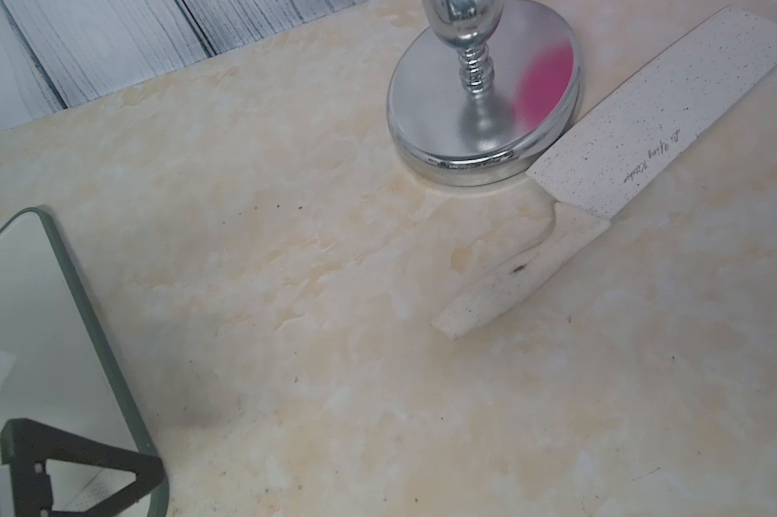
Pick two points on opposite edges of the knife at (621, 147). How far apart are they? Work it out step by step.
True size ≈ 29.2 cm
Endpoints: (435, 327), (758, 16)
Apparent size = √((758 − 435)² + (327 − 16)²) = 448 px
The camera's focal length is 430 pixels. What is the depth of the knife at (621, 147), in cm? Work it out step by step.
Depth = focal length × true size / apparent size = 430 × 29.2 / 448 = 28.0 cm
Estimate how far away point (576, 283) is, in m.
0.265
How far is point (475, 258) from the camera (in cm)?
28.7
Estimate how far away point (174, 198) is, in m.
0.397
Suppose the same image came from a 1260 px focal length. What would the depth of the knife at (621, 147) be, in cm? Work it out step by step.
Depth = focal length × true size / apparent size = 1260 × 29.2 / 448 = 82.1 cm
